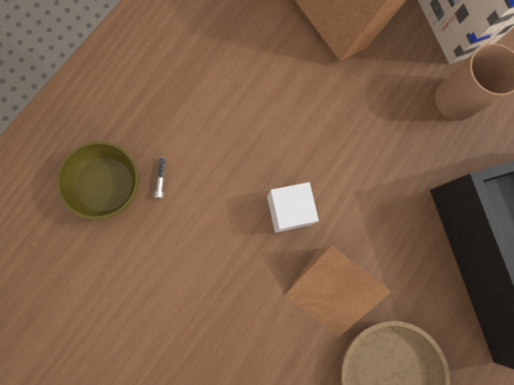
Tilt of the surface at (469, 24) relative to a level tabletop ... 90 deg
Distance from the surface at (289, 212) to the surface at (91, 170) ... 17.5 centimetres
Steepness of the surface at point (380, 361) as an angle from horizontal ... 0 deg
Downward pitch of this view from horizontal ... 79 deg
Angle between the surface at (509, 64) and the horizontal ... 89 deg
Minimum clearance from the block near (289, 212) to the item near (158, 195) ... 9.1 centimetres
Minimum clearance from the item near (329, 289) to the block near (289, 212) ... 2.2 centimetres
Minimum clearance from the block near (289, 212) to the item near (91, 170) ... 10.9 centimetres
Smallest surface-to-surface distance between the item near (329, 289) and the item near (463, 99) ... 17.6 centimetres
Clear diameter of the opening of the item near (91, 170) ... 6.1 centimetres
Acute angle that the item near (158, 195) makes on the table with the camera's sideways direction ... 86 deg
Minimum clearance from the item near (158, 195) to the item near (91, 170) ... 1.4 centimetres
